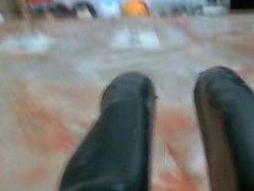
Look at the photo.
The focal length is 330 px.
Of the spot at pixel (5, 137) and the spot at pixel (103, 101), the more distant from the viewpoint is the spot at pixel (5, 137).
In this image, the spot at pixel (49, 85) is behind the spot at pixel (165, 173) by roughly 7 in.
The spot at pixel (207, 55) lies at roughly 21 in from the camera.
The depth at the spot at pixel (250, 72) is 18 in.
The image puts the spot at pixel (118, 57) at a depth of 22 in.
